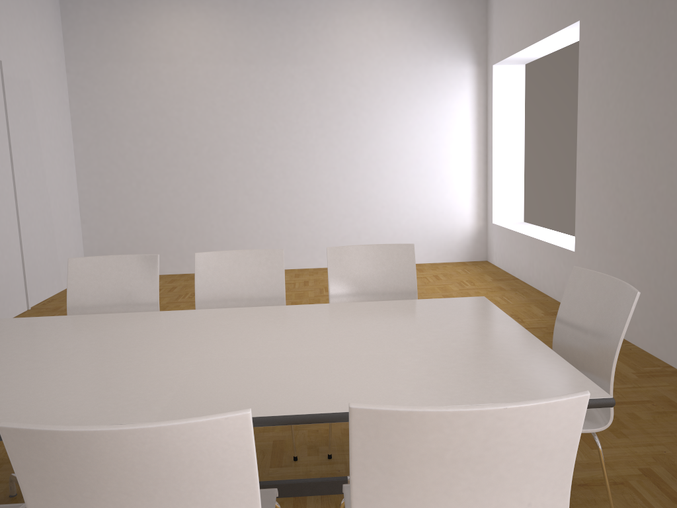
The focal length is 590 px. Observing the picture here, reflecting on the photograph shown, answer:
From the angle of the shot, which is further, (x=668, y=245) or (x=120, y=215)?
(x=120, y=215)

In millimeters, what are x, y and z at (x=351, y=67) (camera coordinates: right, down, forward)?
(160, -2159, 7279)

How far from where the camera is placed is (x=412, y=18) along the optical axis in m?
7.23

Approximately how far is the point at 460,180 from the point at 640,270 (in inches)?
143

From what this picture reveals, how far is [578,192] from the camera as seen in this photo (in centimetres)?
500

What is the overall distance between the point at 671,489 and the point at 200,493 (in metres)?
2.12

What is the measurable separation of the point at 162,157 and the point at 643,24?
5.44 metres

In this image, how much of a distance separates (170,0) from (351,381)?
6580 mm

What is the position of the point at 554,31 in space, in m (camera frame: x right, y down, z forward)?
(1.97, -1.91, 5.34)

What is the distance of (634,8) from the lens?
4.03 m

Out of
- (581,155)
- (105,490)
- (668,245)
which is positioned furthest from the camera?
(581,155)

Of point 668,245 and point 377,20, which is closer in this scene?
point 668,245

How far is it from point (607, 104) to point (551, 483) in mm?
3902

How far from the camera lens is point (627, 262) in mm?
4250

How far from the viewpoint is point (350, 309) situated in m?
2.63

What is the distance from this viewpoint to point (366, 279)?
3.14 metres

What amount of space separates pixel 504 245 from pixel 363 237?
175cm

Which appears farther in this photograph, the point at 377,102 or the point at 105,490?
the point at 377,102

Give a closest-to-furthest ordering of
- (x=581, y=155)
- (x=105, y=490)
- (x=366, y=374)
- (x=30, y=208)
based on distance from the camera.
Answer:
(x=105, y=490) → (x=366, y=374) → (x=581, y=155) → (x=30, y=208)

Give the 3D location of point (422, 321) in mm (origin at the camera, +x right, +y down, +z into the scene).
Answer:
(347, 326, 2410)

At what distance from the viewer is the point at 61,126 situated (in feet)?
22.7

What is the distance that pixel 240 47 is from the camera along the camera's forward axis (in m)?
7.18

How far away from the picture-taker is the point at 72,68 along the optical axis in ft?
23.4
